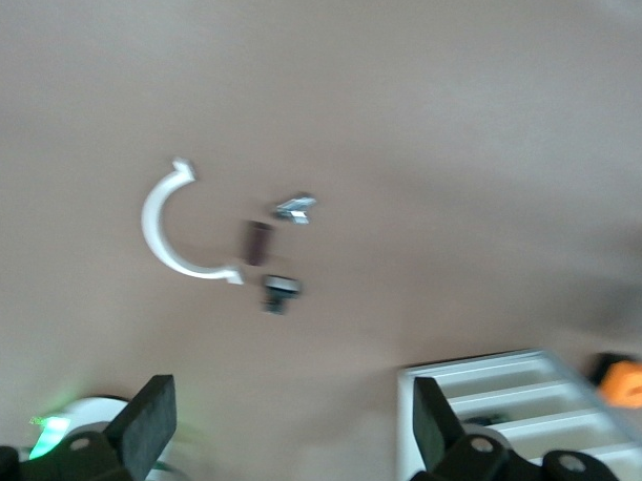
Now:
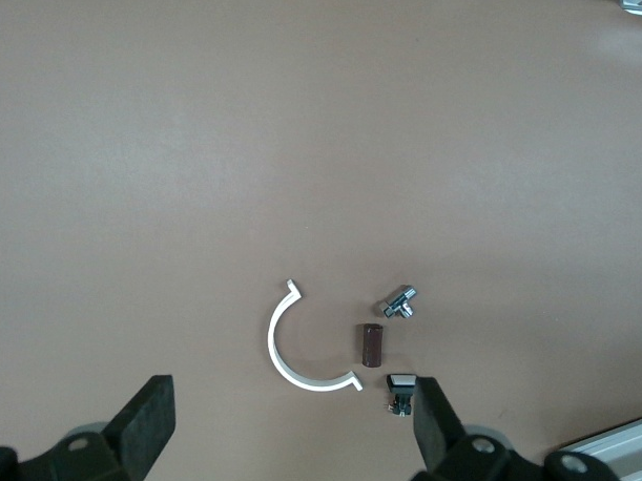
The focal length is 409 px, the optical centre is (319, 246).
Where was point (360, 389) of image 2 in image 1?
[236, 283]
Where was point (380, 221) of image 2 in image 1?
[295, 117]
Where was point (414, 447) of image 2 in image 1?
[279, 344]
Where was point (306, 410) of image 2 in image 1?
[179, 291]
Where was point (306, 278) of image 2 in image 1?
[203, 162]
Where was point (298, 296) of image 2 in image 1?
[192, 179]
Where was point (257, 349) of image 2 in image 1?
[136, 220]
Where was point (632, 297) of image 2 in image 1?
[516, 256]
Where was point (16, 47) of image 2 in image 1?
out of view
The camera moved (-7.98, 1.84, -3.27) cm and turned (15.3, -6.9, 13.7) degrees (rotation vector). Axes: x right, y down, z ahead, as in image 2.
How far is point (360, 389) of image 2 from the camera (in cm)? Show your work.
In image 1: (236, 283)
Lens distortion: small
Without the rotation = (236, 283) rotated by (-15.3, 6.9, -13.7) degrees = (307, 410)
Parallax in x = 307 − 360 = -53 px
Pixels from centre = 307 − 319 = -12 px
Depth = (focal length × move right − pixels from centre × move ahead) / parallax = (409 × (-7.98) − (-12) × (-3.27)) / (-53) = (-3263.82 − 39.24) / (-53) = -3303.06 / (-53) = 62.3 cm
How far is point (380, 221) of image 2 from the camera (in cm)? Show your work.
In image 1: (295, 117)
Lens distortion: small
Without the rotation = (295, 117) rotated by (-15.3, 6.9, -13.7) degrees = (328, 233)
Parallax in x = 328 − 380 = -52 px
Pixels from centre = 328 − 319 = 9 px
Depth = (focal length × move right − pixels from centre × move ahead) / parallax = (409 × (-7.98) − 9 × (-3.27)) / (-52) = (-3263.82 − (-29.43)) / (-52) = -3234.39 / (-52) = 62.2 cm
